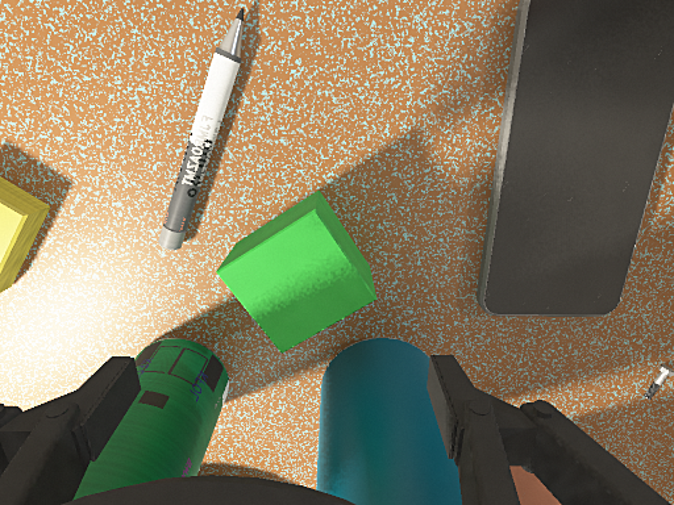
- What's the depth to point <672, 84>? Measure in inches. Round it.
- It's 7 in away.
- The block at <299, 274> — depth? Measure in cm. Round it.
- I'd estimate 17 cm.
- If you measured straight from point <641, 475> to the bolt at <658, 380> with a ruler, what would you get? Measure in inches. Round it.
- Estimated: 3 in.
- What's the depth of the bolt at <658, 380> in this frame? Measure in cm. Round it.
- Roughly 23 cm from the viewpoint.
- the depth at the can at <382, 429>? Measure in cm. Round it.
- 16 cm from the camera.
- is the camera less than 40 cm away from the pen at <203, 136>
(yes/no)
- Yes.
